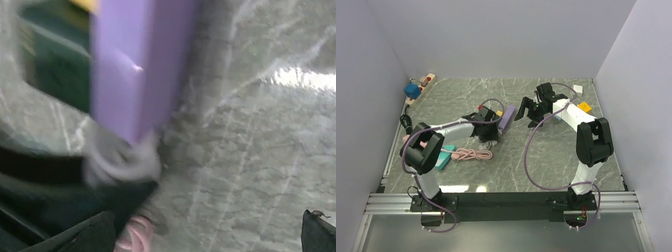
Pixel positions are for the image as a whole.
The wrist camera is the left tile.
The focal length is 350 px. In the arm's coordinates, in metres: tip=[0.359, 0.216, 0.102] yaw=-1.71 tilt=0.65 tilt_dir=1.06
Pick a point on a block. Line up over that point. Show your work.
Block: pixel (142, 48)
Going straight down, the gripper lands at: (296, 135)
Offset right in the image ~ -0.064 m
Offset up in the image ~ 0.054 m
Image right, in the arm's axes = (cos(yaw), sin(yaw)) = (cos(-1.71), sin(-1.71)) = (-0.139, -0.990)
Image up, in the arm's axes = (-sin(yaw), cos(yaw)) = (0.990, -0.139)
Move = offset right * image right + offset up * image up = -0.064 * (-0.139, -0.990) + 0.054 * (0.990, -0.139) = (0.062, 0.056) m
New position = tip + move = (0.359, 0.216) + (0.062, 0.056) = (0.421, 0.272) m
Distance to move = sqrt(0.062**2 + 0.056**2) = 0.084 m
Already lined up (within 0.02 m)? 0.084 >= 0.02, so no
